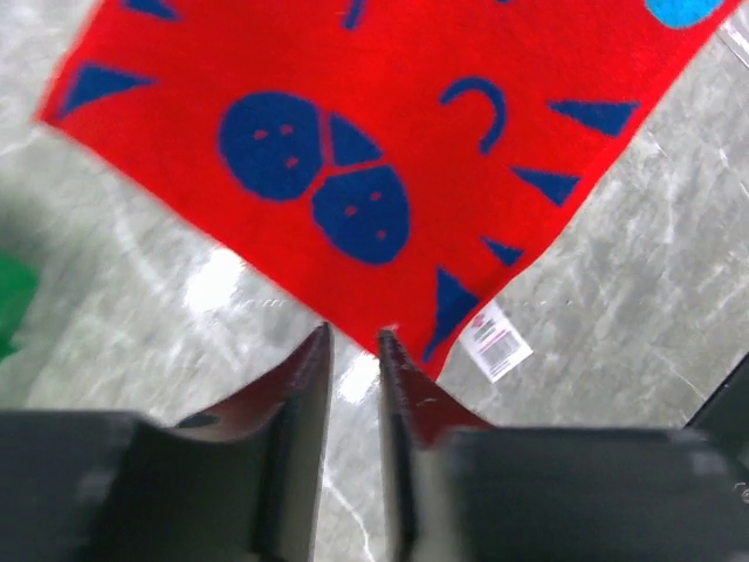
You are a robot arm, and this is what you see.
Would you mind estimating how wide the white label at pixel <493, 342> is? A rough figure will do. Don't use digits. Thirty millimetres.
Tell me how far into the scene the red cloth at pixel <389, 152> sits, measured from the camera. A rough figure will do. Don't use digits. Two hundred forty-two millimetres.
what depth is the white label at pixel <493, 342> at
A rough figure will do. Don't use digits. Two hundred sixty-seven millimetres.
